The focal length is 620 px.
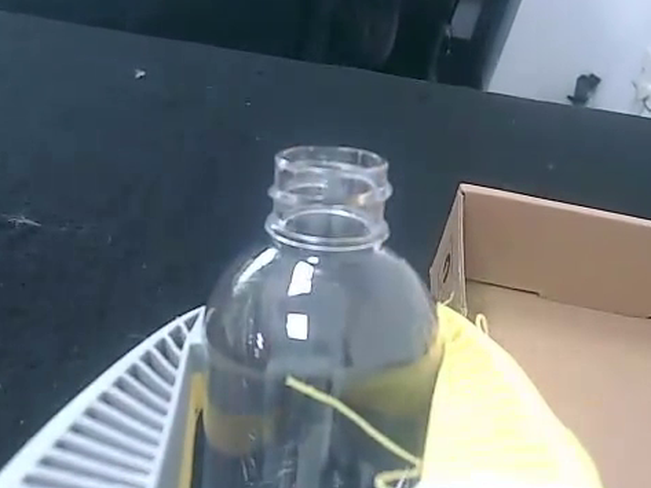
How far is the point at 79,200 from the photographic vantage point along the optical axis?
320 mm

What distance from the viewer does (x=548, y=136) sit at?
400 mm

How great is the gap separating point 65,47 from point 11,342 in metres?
0.26

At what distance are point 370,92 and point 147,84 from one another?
154 mm

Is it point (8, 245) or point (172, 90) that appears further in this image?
point (172, 90)

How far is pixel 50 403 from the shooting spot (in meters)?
0.24

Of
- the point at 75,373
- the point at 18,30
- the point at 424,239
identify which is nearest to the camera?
the point at 75,373

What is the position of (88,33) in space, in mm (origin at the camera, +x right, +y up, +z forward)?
(-175, 155, 450)

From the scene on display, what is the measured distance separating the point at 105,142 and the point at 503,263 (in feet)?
0.76

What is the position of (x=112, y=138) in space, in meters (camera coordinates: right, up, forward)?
(-0.126, 0.062, 0.362)

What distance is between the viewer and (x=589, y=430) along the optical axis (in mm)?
246

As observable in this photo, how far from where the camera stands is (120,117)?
378 millimetres

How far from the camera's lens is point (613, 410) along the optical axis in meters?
0.26

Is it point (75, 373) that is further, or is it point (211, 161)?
point (211, 161)

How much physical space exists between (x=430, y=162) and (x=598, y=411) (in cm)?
18.0

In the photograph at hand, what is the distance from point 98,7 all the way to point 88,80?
0.809ft

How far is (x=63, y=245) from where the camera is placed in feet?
0.97

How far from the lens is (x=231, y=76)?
432 mm

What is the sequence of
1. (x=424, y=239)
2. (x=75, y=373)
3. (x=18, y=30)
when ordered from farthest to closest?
(x=18, y=30) → (x=424, y=239) → (x=75, y=373)

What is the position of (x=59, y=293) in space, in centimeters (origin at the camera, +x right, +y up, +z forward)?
(-11.7, -2.2, 27.4)

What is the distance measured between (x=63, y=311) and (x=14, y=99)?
7.13 inches

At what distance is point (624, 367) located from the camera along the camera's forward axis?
271 millimetres
